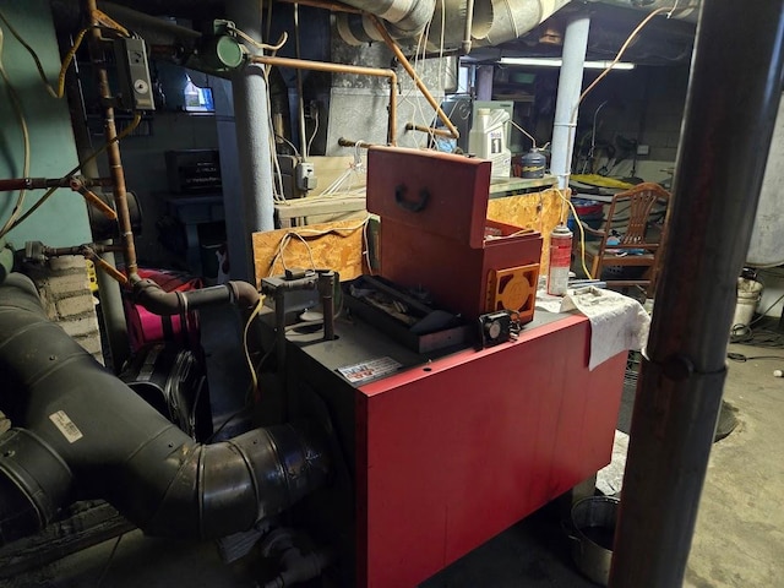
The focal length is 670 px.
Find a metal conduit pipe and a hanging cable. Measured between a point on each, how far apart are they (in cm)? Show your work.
Metal conduit pipe: at (414, 76), depth ~ 256.7 cm
Hanging cable: at (77, 168), depth ~ 179.6 cm
Gap in the image plane ~ 106.1 cm
Depth gap = 256.7 - 179.6 = 77.1 cm
Distance = sqrt(gap in the image plane**2 + depth gap**2) = sqrt(106.1**2 + 77.1**2) = 131.2 cm
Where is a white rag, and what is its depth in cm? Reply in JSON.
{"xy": [604, 320], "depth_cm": 187.3}
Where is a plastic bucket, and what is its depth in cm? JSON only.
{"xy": [594, 535], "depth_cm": 212.1}
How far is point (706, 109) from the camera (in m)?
1.085
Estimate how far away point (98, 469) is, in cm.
151.4
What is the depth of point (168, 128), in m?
4.543
